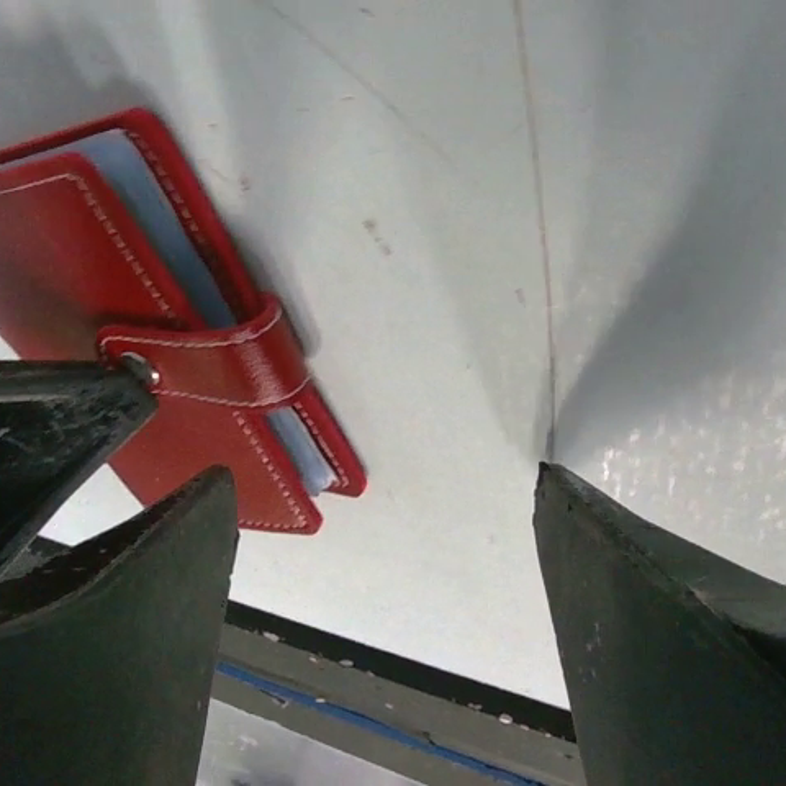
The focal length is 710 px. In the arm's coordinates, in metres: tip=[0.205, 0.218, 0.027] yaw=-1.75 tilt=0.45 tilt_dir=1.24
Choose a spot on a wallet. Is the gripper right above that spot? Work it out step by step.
Wallet: pixel (71, 230)
Going straight down, the gripper lands at: (415, 425)
Offset right in the image ≈ -0.064 m
Offset up in the image ≈ 0.045 m
Image right, in the arm's axes = (cos(yaw), sin(yaw)) = (cos(-1.75), sin(-1.75)) = (-0.178, -0.984)
Image up, in the arm's axes = (-sin(yaw), cos(yaw)) = (0.984, -0.178)
Move = offset right × image right + offset up × image up = -0.064 × (-0.178, -0.984) + 0.045 × (0.984, -0.178) = (0.056, 0.055) m
Target = tip + move = (0.205, 0.218) + (0.056, 0.055) = (0.261, 0.273) m
Distance to move = √(0.056² + 0.055²) = 0.078 m
Lined up (within 0.02 m)? 0.078 ≥ 0.02, so no
